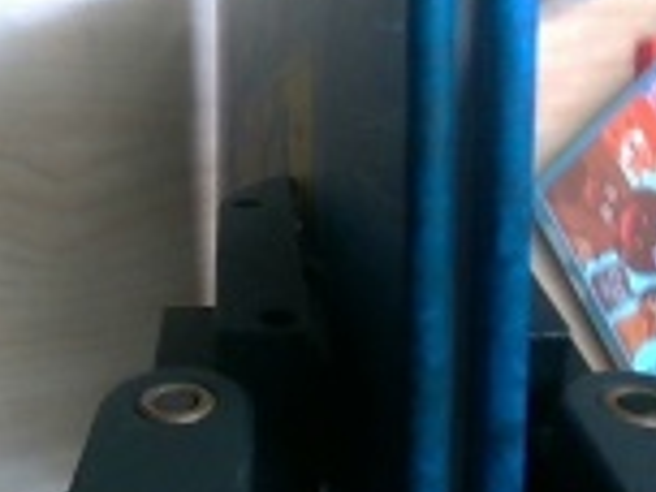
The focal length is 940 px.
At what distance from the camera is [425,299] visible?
0.222 ft

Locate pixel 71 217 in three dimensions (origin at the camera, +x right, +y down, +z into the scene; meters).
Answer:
(-0.091, -0.010, 0.324)

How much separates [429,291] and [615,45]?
43.8 centimetres

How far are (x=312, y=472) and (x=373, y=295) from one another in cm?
2.1

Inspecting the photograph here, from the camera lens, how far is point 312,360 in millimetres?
86

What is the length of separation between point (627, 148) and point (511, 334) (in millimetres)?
403

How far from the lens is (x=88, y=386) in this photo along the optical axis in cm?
32.9

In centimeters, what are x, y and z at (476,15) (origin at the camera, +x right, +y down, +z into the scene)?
(1.0, -1.6, 6.5)

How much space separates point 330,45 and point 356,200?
20 mm

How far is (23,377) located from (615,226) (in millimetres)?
274

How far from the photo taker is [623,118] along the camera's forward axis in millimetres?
445

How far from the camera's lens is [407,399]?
6.9cm

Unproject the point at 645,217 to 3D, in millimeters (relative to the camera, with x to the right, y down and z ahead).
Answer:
(149, -13, 455)

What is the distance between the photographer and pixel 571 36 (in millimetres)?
456

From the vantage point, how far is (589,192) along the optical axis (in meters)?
0.433

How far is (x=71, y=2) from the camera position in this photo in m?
0.322

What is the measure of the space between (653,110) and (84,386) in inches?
11.63

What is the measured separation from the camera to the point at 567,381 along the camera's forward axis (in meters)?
0.082
